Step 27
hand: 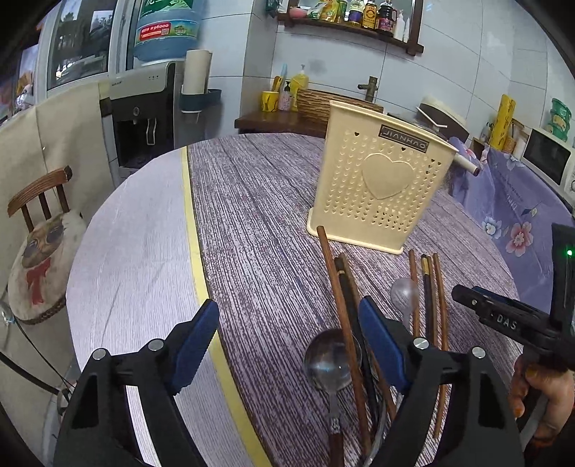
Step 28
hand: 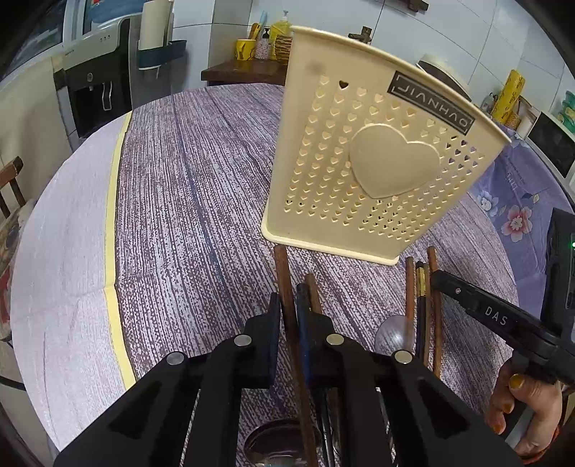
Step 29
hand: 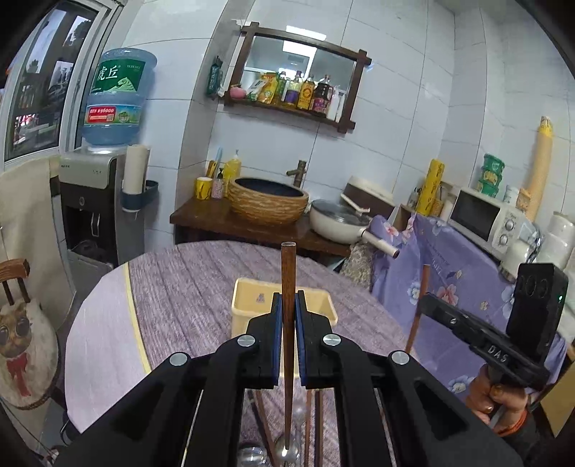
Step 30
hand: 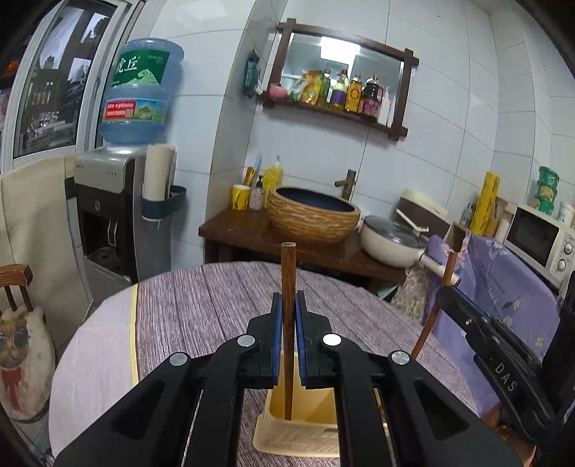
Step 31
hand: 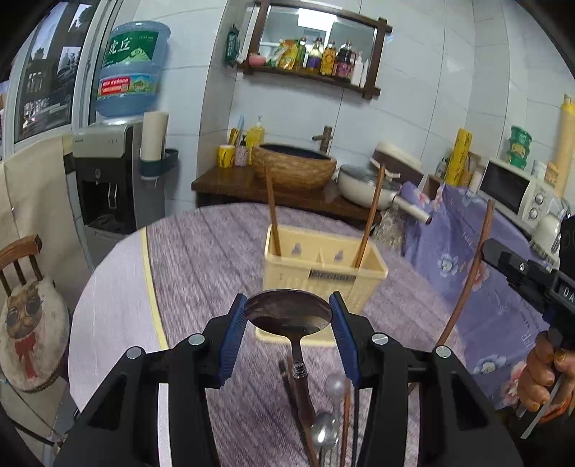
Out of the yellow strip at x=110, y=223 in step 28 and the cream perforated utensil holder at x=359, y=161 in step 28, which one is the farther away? yellow strip
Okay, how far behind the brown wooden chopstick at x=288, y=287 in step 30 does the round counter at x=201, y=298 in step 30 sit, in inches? 12.3
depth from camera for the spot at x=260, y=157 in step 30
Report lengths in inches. 40.7
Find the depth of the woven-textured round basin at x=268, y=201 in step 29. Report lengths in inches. 33.6
